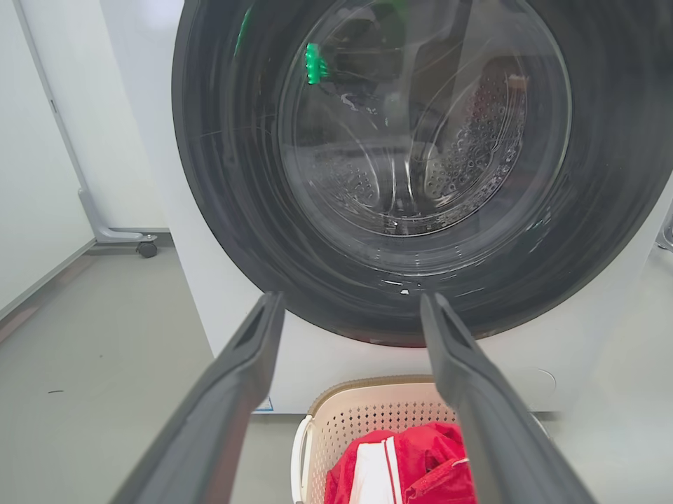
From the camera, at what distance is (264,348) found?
0.081 meters

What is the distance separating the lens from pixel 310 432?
0.421 meters

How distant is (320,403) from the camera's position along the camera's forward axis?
0.454m

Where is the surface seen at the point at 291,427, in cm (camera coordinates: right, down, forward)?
(-7.3, 29.3, 58.0)

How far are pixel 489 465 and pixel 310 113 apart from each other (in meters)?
0.359

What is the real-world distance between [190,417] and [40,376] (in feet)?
2.932

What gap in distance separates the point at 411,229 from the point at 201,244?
25.8cm

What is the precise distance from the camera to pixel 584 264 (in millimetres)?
341

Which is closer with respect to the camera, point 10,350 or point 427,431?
point 427,431

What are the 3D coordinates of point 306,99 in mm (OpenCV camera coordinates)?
(-31, -156, 353)

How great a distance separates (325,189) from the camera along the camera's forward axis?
1.346 ft

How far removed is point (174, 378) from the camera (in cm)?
69.4

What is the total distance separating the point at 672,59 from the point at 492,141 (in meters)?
0.158

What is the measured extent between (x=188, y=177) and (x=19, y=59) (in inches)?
33.09

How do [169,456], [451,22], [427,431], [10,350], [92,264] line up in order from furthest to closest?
1. [92,264]
2. [10,350]
3. [427,431]
4. [451,22]
5. [169,456]

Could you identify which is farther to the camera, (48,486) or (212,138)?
(48,486)

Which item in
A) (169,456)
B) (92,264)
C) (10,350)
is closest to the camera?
(169,456)

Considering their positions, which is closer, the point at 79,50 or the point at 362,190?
the point at 362,190

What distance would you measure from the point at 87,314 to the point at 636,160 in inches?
43.62

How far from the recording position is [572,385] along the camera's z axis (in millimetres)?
498

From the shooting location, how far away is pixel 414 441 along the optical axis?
0.414 metres

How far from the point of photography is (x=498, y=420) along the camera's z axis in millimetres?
62

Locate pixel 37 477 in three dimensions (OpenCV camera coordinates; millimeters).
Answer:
(-456, 345, 531)
